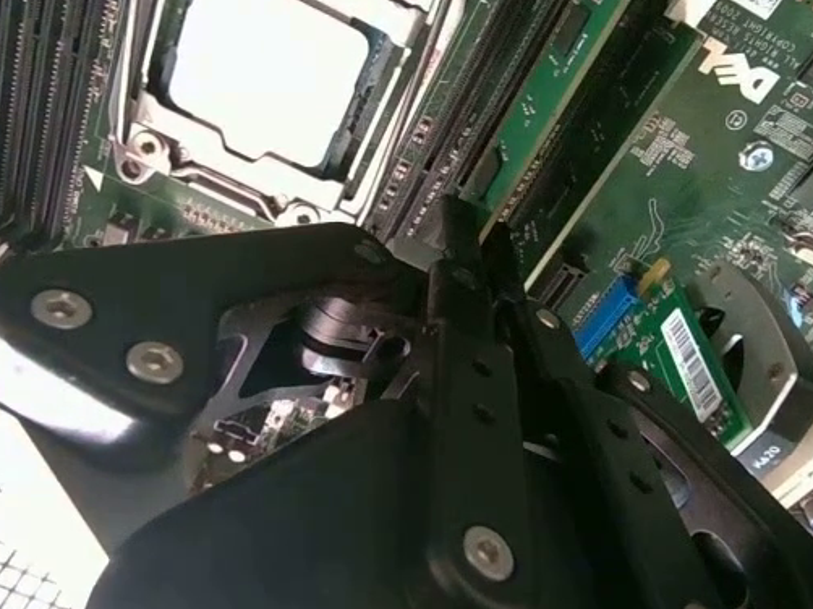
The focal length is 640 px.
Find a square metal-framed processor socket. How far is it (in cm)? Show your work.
Position in the image: (292, 23)
Endpoints: (124, 29), (433, 77)
Size in the image = √((433 − 124)² + (77 − 29)²) = 313 px
Actual size ≈ 7.8 cm
Depth = focal length × actual size ÷ size in the image = 640 × 7.8 ÷ 313 = 15.9 cm
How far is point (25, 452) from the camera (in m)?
0.07
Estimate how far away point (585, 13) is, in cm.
14.3
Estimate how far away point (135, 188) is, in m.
0.19
